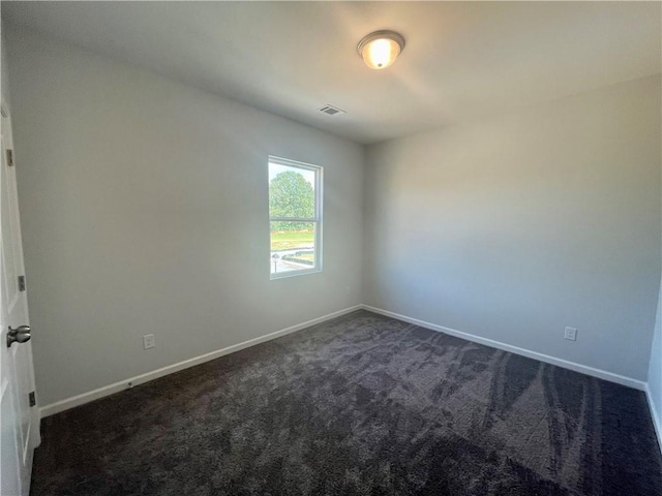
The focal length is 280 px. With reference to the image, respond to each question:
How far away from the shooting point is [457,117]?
10.6 feet

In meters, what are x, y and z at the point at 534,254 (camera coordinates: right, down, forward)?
(2.12, 0.07, 2.96)

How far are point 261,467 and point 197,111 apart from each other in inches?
112

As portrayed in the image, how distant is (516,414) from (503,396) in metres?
0.23

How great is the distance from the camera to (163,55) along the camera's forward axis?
2127 mm

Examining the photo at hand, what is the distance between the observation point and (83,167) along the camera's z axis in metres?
2.09

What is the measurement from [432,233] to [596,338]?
1891mm

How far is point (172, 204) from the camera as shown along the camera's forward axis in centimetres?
253

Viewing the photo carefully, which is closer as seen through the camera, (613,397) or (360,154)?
(613,397)

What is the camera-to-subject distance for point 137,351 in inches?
94.9

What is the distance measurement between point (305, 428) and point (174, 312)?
5.13 ft

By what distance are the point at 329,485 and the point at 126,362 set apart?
6.26 feet

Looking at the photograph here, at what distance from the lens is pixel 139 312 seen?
7.87ft

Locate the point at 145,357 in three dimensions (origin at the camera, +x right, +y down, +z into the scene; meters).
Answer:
(-1.61, 0.94, 2.46)

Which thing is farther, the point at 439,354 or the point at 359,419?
the point at 439,354

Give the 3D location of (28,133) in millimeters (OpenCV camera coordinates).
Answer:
(-2008, -759, 1887)

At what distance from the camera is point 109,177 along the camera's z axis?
2.20 meters

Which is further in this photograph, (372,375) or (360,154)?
(360,154)

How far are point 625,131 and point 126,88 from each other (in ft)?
13.7

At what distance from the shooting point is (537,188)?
2910mm

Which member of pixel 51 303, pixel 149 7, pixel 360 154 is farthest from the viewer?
pixel 360 154

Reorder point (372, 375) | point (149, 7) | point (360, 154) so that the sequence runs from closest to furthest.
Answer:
point (149, 7) → point (372, 375) → point (360, 154)

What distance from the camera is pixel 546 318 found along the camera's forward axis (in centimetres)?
291
